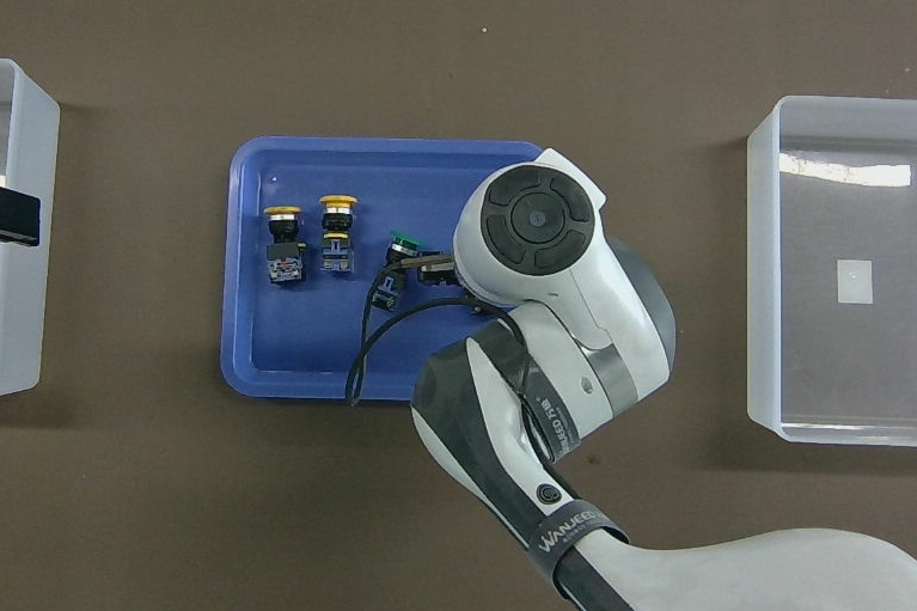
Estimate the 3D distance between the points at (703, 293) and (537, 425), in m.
0.411
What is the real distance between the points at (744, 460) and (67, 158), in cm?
77.0
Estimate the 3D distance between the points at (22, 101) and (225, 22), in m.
0.223
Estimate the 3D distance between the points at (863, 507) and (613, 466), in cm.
25.3
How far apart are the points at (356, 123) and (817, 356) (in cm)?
53.7
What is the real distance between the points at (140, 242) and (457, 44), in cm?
39.5
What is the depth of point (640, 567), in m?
0.416
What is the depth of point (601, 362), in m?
0.509
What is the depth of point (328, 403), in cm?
83.7
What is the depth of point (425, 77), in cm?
87.9
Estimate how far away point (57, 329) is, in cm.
84.2
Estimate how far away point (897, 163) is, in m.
0.864
